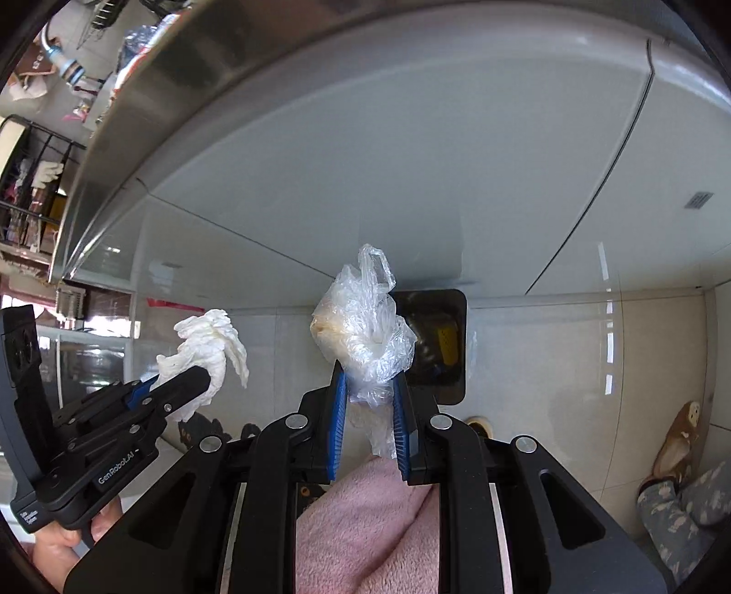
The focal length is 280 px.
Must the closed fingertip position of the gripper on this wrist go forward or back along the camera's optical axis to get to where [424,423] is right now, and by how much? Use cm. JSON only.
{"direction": "back", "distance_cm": 5.3}

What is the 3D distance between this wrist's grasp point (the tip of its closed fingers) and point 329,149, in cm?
13.7

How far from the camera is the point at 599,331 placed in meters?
0.577

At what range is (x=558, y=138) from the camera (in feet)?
0.395

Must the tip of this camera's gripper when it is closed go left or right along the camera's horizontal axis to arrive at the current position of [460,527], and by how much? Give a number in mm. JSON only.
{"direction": "right", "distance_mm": 17}

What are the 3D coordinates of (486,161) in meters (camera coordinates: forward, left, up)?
(0.160, -0.082, 0.094)

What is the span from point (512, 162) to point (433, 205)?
87 mm

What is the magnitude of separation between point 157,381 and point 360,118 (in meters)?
0.204

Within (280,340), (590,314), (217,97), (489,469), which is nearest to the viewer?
(489,469)

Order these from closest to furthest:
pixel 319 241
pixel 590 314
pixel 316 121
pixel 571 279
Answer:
pixel 316 121
pixel 319 241
pixel 571 279
pixel 590 314

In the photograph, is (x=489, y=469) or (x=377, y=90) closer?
(x=489, y=469)

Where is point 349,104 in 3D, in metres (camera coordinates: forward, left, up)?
(0.119, 0.008, 0.101)

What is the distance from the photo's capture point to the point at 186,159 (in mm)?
148

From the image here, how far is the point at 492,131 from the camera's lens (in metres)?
0.130

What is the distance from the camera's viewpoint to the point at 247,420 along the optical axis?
1011 millimetres

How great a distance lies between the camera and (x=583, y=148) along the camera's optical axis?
0.122m

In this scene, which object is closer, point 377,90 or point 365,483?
point 377,90

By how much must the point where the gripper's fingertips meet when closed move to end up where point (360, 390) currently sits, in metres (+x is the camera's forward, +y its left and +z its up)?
(-0.013, 0.003, -0.002)

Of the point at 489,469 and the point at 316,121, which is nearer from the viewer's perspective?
the point at 489,469

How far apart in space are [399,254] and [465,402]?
1.758ft

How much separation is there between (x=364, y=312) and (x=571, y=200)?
215 mm

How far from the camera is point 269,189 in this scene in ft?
0.672

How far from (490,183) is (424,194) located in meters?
0.055

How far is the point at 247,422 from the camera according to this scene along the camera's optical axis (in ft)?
3.315

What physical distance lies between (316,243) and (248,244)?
0.295 feet

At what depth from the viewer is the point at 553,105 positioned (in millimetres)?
96

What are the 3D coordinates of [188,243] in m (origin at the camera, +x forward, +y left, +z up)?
(0.318, 0.236, 0.076)
